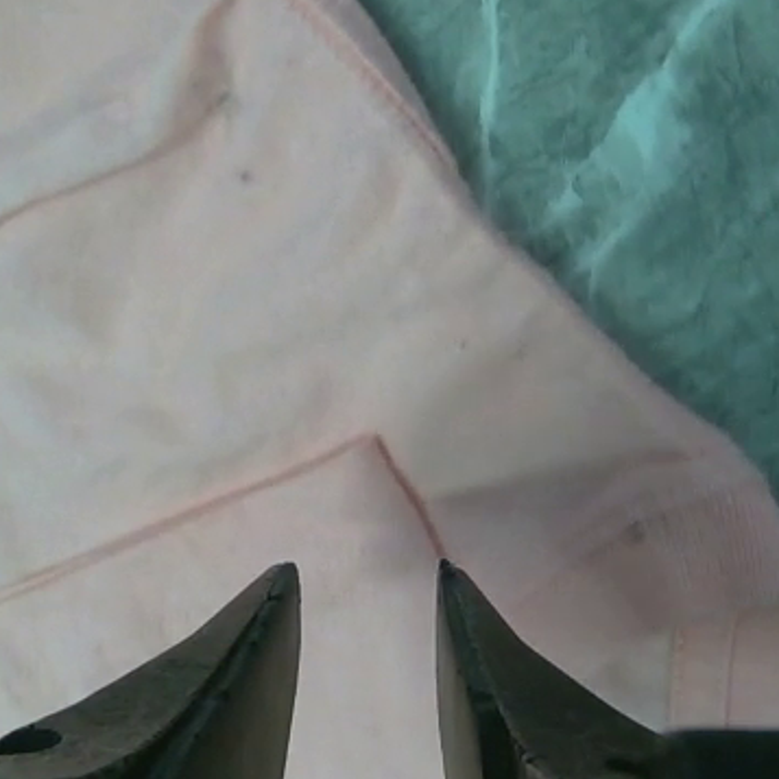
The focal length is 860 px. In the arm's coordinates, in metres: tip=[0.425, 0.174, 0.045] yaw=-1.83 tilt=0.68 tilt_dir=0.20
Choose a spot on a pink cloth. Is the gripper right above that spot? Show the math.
Pink cloth: pixel (132, 321)
Spot straight below the gripper: (418, 534)
Offset right in the image ~ -0.063 m
Offset up in the image ~ 0.042 m
Image right, in the arm's axes = (cos(yaw), sin(yaw)) = (cos(-1.83), sin(-1.83)) = (-0.256, -0.967)
Image up, in the arm's axes = (-sin(yaw), cos(yaw)) = (0.967, -0.256)
Move = offset right * image right + offset up * image up = -0.063 * (-0.256, -0.967) + 0.042 * (0.967, -0.256) = (0.057, 0.050) m
Goal = tip + move = (0.425, 0.174) + (0.057, 0.050) = (0.482, 0.224) m
Length of the move = sqrt(0.057**2 + 0.050**2) = 0.076 m
Lined up (within 0.02 m)? 0.076 >= 0.02, so no
